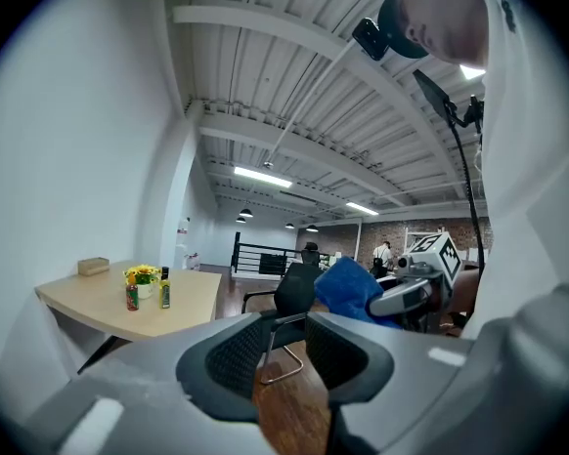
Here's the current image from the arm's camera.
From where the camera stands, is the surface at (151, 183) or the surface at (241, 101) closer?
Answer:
the surface at (151, 183)
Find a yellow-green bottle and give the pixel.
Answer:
(165, 295)
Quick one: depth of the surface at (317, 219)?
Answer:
5.67 metres
